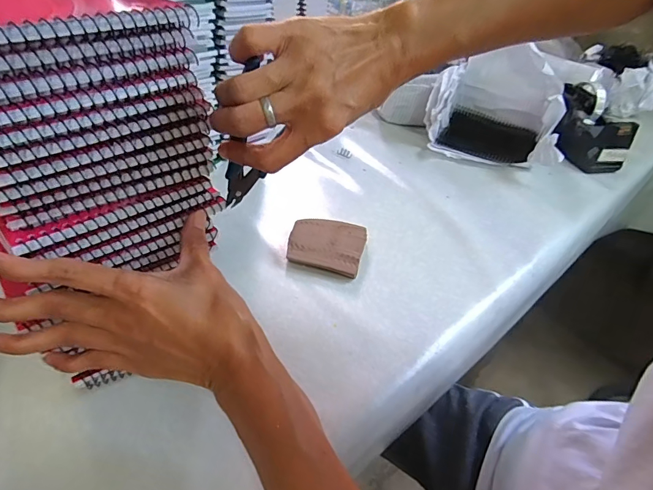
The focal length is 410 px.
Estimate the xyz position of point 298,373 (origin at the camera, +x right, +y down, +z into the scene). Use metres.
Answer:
(-0.026, 0.119, 0.381)

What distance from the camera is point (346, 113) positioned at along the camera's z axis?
0.259 m

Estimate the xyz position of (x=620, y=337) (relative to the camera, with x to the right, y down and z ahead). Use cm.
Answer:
(103.2, 32.3, 144.6)

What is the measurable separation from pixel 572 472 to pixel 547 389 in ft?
4.133

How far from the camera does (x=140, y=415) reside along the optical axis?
33.3 cm

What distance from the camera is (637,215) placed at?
51.40 inches

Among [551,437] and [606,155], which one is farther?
[606,155]

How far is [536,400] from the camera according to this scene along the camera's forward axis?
4.690 ft

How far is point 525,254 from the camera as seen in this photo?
55.3 cm

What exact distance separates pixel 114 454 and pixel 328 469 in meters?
0.179

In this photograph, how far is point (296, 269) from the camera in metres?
0.487

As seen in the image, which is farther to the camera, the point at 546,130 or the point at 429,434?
the point at 546,130

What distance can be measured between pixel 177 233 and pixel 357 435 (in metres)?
0.225

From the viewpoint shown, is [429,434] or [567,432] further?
[429,434]

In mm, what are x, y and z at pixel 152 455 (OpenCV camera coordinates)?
(-131, 159, 311)

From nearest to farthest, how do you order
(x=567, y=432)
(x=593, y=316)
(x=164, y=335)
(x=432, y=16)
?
1. (x=164, y=335)
2. (x=432, y=16)
3. (x=567, y=432)
4. (x=593, y=316)

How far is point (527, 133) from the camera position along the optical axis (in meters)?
0.788

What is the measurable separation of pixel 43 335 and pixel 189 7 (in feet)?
1.368

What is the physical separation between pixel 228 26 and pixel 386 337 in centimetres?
45.4

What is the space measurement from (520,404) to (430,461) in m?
0.141

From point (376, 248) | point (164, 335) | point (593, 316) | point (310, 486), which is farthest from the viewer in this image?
point (593, 316)

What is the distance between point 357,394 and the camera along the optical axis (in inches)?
14.44

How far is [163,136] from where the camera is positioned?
0.263 m
